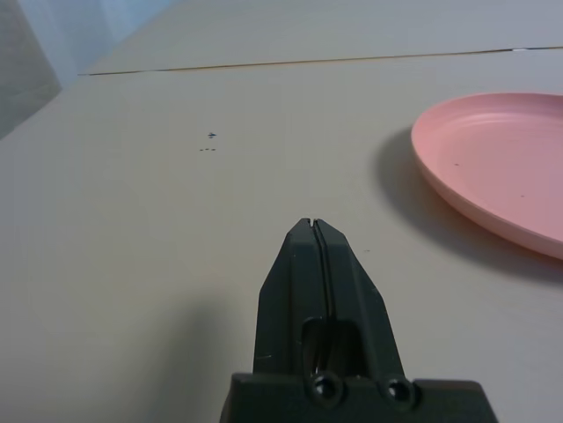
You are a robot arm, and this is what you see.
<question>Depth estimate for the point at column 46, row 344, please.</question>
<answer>Around 6.4 inches.</answer>
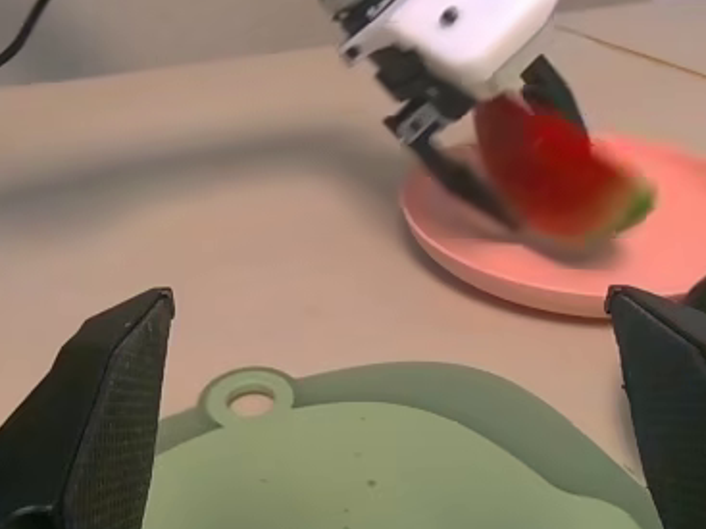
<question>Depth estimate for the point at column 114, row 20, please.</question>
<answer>Around 33.1 inches.</answer>
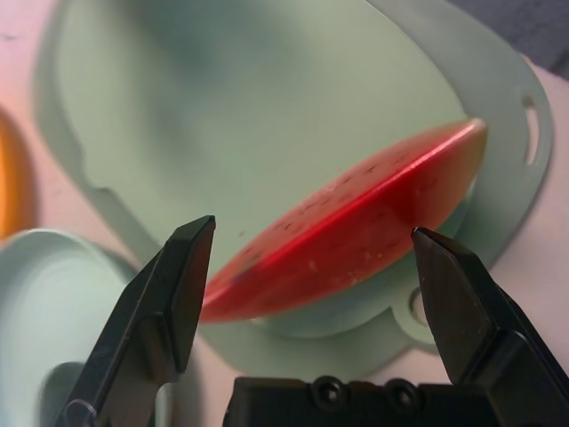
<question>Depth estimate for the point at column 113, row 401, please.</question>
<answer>Around 2.6 inches.</answer>
